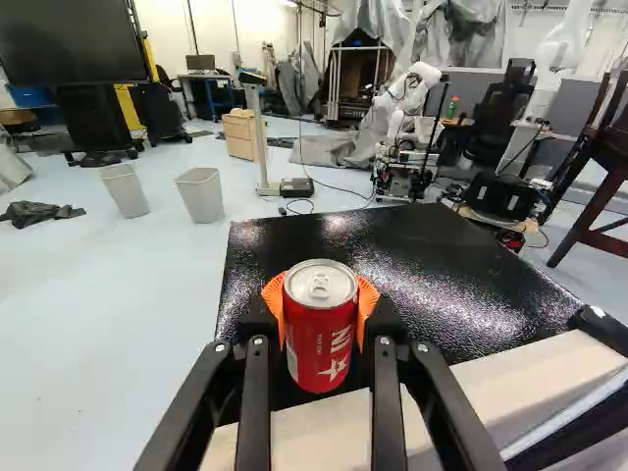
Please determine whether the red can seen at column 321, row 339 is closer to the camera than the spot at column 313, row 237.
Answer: yes
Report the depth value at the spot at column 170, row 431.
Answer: Its depth is about 8.4 centimeters.
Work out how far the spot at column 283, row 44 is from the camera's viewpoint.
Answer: About 700.6 centimeters from the camera.
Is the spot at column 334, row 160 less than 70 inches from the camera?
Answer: no
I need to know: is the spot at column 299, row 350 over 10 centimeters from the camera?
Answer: yes
